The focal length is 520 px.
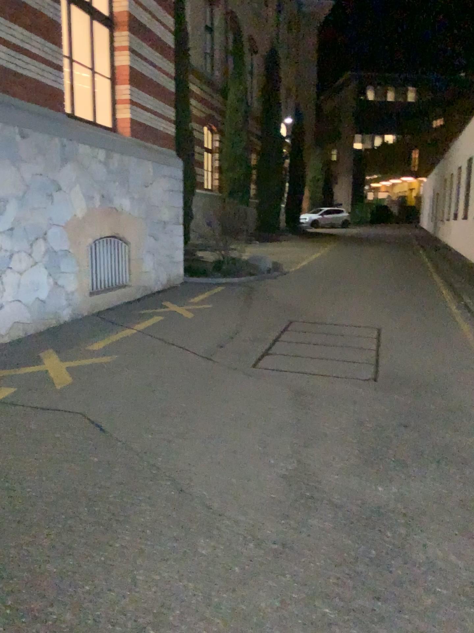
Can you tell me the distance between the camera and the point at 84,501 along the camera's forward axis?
2713 millimetres

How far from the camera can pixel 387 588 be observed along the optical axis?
2.16 m

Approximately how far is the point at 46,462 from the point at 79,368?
71.9 inches

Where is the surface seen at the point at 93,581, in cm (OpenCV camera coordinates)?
(-59, 112, 216)

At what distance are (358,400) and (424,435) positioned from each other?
701mm

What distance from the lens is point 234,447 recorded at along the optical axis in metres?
3.38

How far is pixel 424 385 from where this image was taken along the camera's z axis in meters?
4.52

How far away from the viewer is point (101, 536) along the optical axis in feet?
8.00

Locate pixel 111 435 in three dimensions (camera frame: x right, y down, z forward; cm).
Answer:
(-83, 84, 349)

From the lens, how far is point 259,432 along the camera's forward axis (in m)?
3.60

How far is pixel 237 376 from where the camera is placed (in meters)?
4.77

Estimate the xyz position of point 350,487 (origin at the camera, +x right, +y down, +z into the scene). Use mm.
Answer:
(642, 993, 2932)

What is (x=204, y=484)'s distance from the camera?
292 centimetres

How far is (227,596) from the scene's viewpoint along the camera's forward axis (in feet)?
6.91

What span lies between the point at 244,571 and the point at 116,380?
2.59m

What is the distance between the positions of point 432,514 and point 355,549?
1.79 feet

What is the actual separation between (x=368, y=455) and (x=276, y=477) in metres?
0.67
